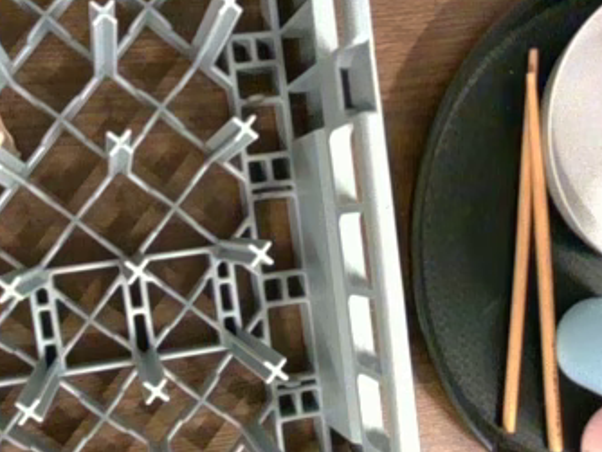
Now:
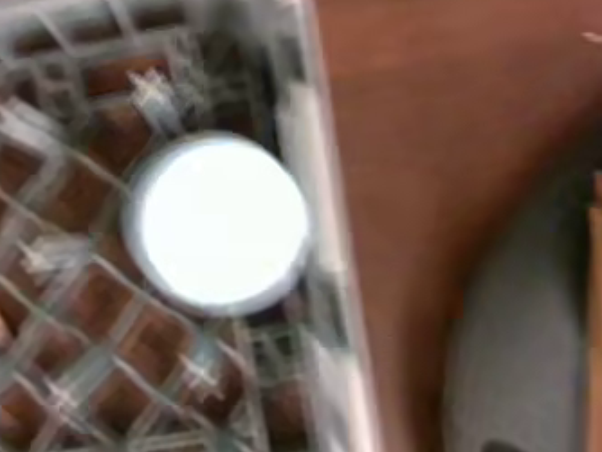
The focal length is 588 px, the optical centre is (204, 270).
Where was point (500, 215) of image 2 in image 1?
[453, 77]
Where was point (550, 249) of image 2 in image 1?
[490, 107]
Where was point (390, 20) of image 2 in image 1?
out of view
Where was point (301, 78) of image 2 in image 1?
out of view
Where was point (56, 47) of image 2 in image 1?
out of view
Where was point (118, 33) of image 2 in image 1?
out of view
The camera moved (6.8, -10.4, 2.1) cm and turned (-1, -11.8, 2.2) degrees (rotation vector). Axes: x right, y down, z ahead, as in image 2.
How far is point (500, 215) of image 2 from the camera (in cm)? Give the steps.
Match in image 1: (453, 77)
Lens distortion: small
Corrected for the turn = (453, 77) rotated by (1, 11.8, -2.2) degrees = (605, 28)
Disparity in y = 28 - 215 = -187 px
Pixels from centre = 28 - 270 = -242 px
Depth = (focal length * move down - pixels from centre * move ahead) / disparity = (588 * (-10.4) - (-242) * 2.1) / (-187) = (-6115.2 - (-508.2)) / (-187) = -5607 / (-187) = 30.0 cm
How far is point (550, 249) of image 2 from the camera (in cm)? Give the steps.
Match in image 1: (490, 107)
Lens distortion: small
Corrected for the turn = (490, 107) rotated by (1, 11.8, -2.2) degrees = (653, 58)
Disparity in y = 58 - 249 = -191 px
Pixels from centre = 58 - 270 = -212 px
Depth = (focal length * move down - pixels from centre * move ahead) / disparity = (588 * (-10.4) - (-212) * 2.1) / (-191) = (-6115.2 - (-445.2)) / (-191) = -5670 / (-191) = 29.7 cm
